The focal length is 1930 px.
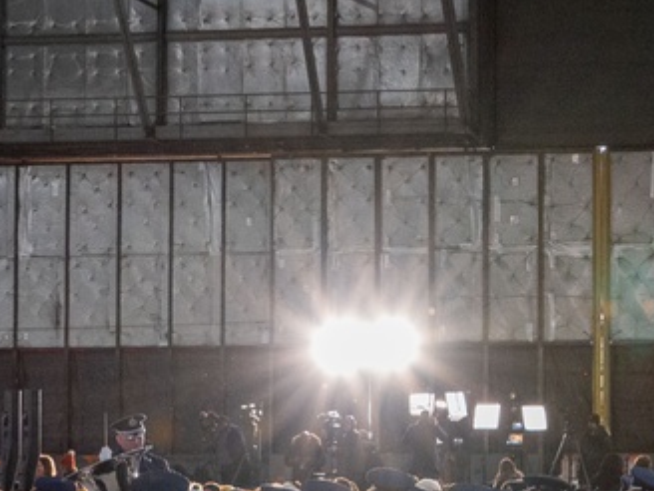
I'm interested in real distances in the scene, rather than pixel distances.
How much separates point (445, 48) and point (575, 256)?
12.6ft

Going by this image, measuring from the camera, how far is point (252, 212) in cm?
3095

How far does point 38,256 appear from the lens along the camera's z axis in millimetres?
31684

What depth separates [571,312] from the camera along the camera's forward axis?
2966cm

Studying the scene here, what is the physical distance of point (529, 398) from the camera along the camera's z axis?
1169 inches

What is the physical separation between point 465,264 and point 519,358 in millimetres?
1695

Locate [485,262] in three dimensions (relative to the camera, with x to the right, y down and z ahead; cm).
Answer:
(246, 26, 2999)

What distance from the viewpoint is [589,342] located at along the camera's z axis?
97.0 feet

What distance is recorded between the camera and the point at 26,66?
31.9 m

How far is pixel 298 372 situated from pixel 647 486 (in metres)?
19.4

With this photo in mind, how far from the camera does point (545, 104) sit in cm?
3010

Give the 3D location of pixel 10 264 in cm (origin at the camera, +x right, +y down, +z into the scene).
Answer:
(-506, 32, 3179)

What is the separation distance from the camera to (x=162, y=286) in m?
31.1

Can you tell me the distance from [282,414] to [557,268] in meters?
4.84

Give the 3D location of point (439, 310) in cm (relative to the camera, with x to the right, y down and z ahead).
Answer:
(176, 101, 3013)

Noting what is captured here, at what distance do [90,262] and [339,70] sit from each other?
505cm

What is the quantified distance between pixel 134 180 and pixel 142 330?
240 cm

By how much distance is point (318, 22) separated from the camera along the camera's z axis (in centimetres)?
3096
